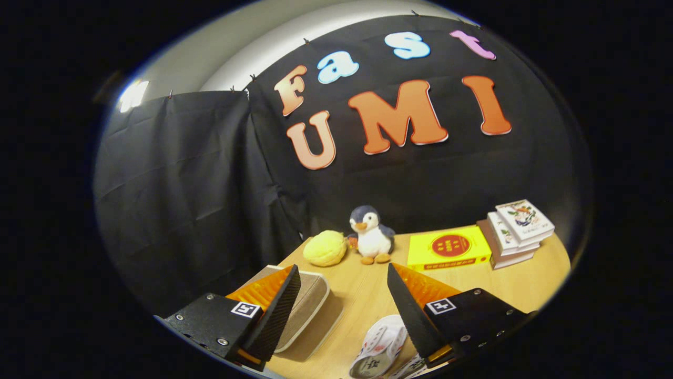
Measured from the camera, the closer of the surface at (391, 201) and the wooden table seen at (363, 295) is the wooden table seen at (363, 295).
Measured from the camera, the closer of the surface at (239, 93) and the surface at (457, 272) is the surface at (457, 272).
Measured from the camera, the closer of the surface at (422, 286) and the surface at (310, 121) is the surface at (422, 286).
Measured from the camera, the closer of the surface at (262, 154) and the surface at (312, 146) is the surface at (312, 146).
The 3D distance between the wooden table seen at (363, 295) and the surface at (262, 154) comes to 119.7 centimetres.
